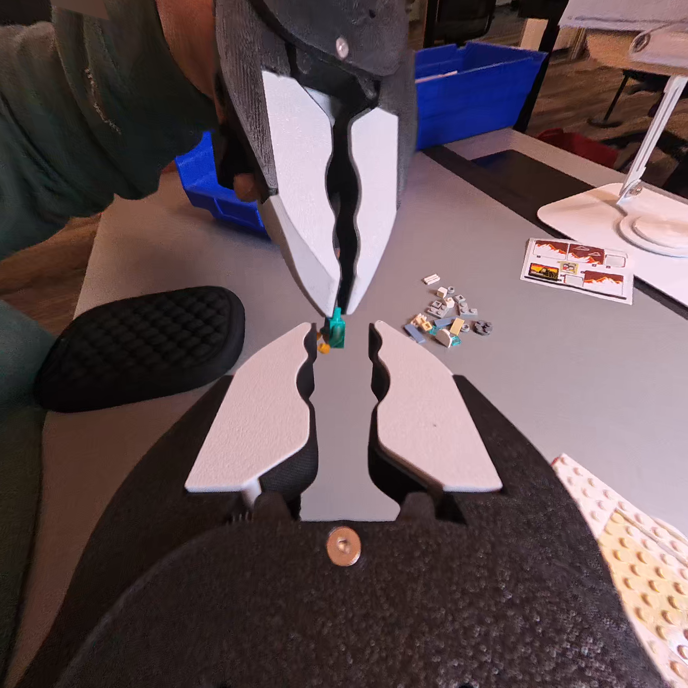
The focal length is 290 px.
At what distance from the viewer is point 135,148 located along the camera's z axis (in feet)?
0.702

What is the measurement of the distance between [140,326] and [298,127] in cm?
25.9

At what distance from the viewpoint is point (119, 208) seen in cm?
48.7

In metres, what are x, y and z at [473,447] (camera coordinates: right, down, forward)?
(0.032, 0.025, 0.071)

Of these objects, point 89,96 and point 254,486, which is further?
point 89,96

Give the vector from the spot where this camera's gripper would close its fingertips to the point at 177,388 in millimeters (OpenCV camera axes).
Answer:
(-145, 48, 108)

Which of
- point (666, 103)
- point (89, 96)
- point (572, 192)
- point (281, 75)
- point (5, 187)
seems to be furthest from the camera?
point (572, 192)

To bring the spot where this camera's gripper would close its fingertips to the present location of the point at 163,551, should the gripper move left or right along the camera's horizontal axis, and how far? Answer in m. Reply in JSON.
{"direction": "left", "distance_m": 0.032}

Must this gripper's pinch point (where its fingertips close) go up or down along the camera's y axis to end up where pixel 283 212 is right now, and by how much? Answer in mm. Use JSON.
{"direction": "up", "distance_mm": 43}

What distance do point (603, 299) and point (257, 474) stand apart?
35.7 centimetres

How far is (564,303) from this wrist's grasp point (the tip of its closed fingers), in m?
0.259

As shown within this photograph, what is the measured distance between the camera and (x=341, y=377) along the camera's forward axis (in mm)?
253

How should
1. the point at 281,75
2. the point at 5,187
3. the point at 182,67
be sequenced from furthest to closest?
the point at 5,187
the point at 182,67
the point at 281,75

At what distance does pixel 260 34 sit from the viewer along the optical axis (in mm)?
101

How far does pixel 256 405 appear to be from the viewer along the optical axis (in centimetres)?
8.3

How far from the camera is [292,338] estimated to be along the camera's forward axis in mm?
113

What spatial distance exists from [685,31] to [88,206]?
51.9cm

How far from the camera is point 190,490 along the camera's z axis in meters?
0.062

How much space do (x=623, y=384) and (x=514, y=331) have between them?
0.283ft

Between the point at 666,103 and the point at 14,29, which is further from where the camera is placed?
the point at 666,103

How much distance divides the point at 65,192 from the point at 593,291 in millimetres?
495

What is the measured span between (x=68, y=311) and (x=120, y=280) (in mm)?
1617

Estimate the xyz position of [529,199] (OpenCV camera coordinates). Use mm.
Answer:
(259, -201, 403)

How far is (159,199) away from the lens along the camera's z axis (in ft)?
1.627

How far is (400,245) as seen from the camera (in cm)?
36.3

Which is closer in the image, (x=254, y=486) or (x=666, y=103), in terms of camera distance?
(x=254, y=486)

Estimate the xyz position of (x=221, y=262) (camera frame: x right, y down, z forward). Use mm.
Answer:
(-157, -105, 371)
